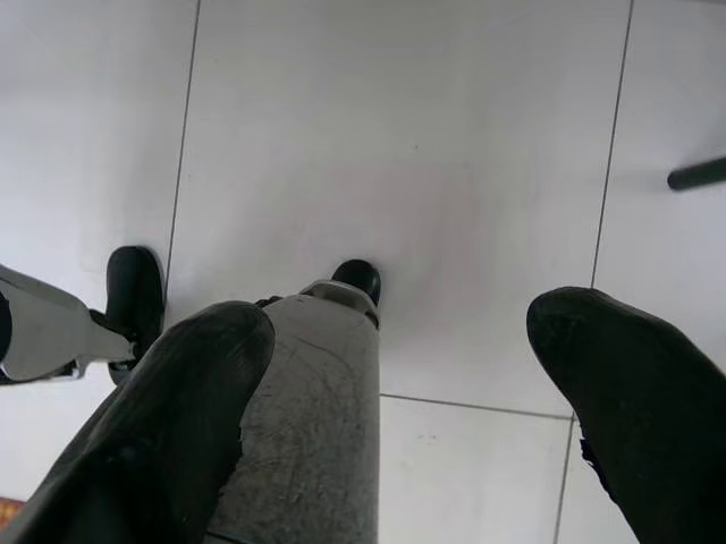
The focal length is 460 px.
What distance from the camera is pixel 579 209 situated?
2.011 ft

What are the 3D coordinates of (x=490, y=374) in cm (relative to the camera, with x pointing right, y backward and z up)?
(16.9, -60.8, -14.5)

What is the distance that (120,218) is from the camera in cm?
63.8

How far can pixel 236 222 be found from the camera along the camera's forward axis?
0.63 m

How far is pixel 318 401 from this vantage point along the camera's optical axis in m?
0.12

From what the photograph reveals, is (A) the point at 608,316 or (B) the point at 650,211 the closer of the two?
(A) the point at 608,316

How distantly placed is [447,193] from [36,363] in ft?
1.59

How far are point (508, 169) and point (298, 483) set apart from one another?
58.7 centimetres

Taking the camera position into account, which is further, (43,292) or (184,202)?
(184,202)

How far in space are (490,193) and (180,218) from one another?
424 mm

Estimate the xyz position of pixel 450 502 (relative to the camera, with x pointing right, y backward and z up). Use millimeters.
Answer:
(117, -608, -316)

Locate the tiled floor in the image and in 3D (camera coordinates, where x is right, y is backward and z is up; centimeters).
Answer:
(453, 136), at (12.2, -62.0, 17.3)

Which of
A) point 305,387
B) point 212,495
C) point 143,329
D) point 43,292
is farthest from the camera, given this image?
point 143,329

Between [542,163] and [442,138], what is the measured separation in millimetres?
138

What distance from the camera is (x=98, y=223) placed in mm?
639

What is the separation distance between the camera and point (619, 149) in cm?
61.4

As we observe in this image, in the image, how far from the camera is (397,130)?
623 mm

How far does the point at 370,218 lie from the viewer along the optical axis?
0.62 m
